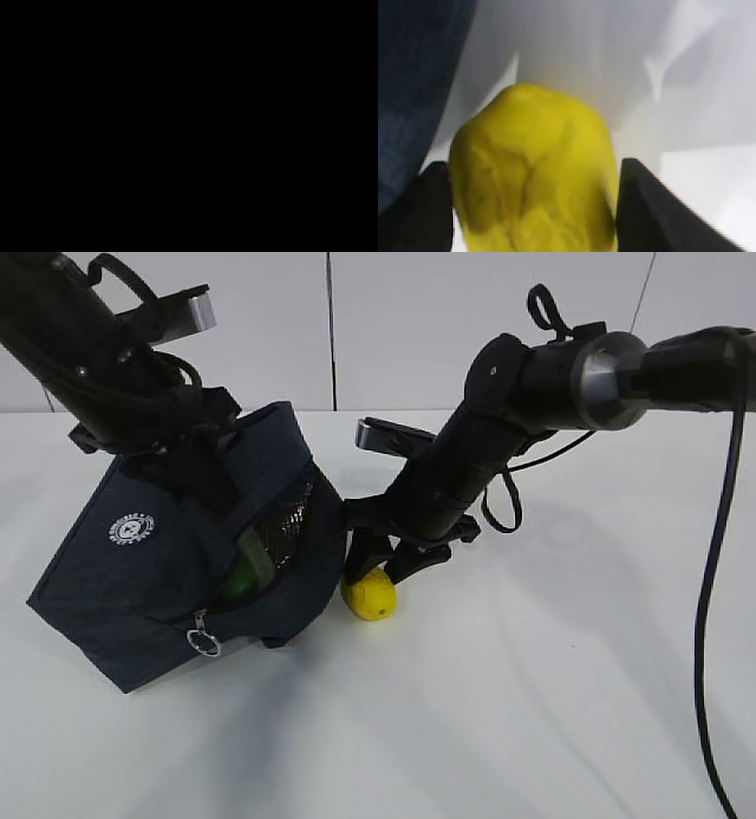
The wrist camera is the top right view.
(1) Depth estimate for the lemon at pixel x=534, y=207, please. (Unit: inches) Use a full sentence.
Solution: The distance between the lens and the lemon at pixel x=534, y=207 is 4.6in.
